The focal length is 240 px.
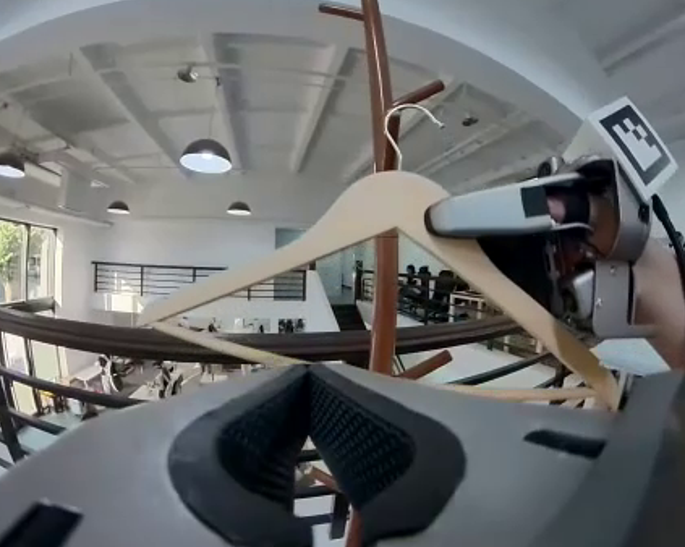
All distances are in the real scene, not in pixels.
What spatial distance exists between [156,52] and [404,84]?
3.301 metres

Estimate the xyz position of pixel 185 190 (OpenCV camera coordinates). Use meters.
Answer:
(-3.801, -2.005, 4.970)

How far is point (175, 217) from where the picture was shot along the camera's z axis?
497.5cm

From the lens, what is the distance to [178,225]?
199.70 inches

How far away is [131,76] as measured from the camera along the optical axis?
6.234 feet

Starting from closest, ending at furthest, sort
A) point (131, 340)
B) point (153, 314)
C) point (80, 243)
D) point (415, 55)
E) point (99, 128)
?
point (153, 314)
point (131, 340)
point (415, 55)
point (99, 128)
point (80, 243)

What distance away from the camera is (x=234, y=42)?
2.015m

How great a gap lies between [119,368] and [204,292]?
24.440ft

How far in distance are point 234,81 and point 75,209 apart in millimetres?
4177

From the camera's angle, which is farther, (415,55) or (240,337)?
(415,55)

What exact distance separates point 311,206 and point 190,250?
3281 millimetres

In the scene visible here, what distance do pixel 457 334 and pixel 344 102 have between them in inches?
158.06

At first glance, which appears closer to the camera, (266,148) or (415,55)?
(415,55)

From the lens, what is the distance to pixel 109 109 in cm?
225.9

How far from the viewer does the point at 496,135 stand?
12.371 feet

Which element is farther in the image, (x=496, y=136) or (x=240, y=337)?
(x=496, y=136)

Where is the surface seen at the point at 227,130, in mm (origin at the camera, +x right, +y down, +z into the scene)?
(-2028, -2595, 3644)

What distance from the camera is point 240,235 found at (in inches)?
221.69

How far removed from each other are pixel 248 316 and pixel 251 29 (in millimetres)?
5844

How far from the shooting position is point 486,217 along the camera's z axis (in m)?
0.141

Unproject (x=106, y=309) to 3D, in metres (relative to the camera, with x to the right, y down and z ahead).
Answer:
(-6.188, 1.170, 4.740)

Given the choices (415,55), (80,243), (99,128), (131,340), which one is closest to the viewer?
(131,340)

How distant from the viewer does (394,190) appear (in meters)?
0.174
